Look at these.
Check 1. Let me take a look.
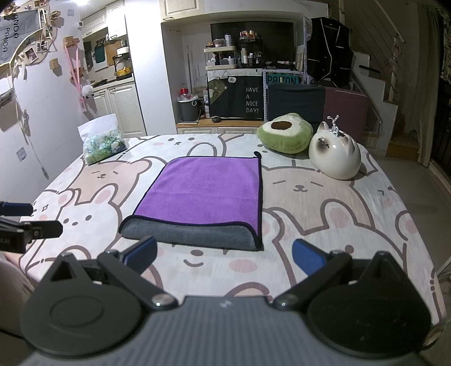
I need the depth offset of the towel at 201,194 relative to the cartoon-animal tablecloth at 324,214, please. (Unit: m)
0.07
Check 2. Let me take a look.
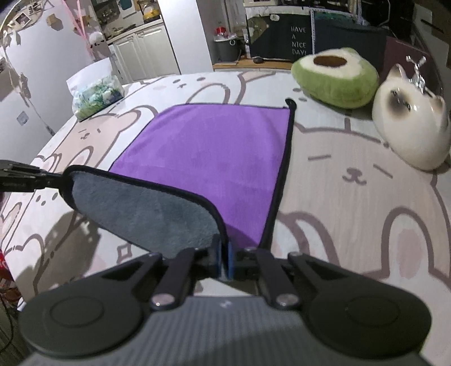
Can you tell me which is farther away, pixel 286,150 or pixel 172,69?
pixel 172,69
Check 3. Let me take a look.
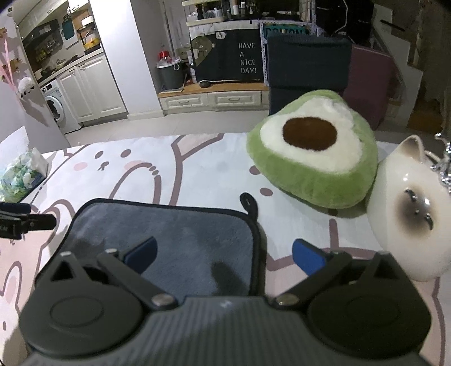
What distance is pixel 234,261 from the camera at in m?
0.21
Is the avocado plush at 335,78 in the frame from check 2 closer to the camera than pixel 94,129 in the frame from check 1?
Yes
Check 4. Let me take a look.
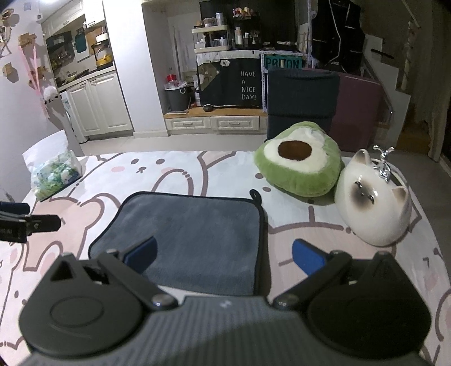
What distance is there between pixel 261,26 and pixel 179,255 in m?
2.13
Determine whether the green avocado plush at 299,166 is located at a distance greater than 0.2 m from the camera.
Yes
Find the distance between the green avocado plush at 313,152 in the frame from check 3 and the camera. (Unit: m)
0.21
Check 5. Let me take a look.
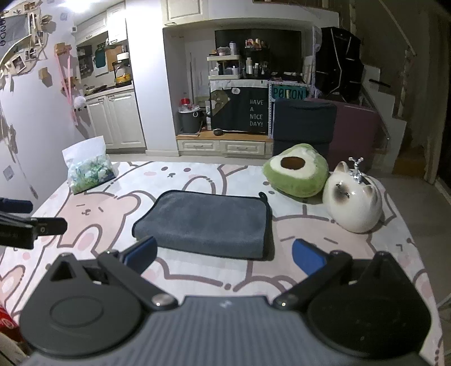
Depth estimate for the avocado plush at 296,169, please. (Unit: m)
0.50
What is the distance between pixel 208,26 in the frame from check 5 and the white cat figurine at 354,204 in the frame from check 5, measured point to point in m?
2.28
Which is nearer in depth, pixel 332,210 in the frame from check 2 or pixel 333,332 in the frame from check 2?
pixel 333,332 in the frame from check 2
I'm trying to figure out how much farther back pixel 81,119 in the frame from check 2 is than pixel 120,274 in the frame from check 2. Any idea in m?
0.46
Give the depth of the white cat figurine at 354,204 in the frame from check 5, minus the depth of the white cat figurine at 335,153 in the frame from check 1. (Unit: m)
-0.09
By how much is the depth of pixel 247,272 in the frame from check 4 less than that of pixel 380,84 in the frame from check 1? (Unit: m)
1.26
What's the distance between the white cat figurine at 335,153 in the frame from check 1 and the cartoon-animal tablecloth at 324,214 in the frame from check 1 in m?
0.17
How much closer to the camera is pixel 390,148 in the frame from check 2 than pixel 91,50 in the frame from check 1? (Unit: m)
1.92
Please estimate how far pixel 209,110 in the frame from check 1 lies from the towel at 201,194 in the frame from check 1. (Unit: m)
2.01
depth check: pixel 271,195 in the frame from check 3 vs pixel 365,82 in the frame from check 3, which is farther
pixel 365,82 in the frame from check 3
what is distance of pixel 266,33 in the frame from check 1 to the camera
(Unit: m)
1.83
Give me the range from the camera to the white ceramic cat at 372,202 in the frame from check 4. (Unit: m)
0.27
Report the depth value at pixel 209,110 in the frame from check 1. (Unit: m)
2.27
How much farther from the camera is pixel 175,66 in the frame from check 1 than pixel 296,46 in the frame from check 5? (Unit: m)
0.28
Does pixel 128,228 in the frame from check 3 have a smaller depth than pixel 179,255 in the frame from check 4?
Yes
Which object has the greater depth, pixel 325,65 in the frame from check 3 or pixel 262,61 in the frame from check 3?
pixel 262,61 in the frame from check 3
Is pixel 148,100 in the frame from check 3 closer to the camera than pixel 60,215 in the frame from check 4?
No
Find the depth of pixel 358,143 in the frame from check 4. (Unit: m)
1.64
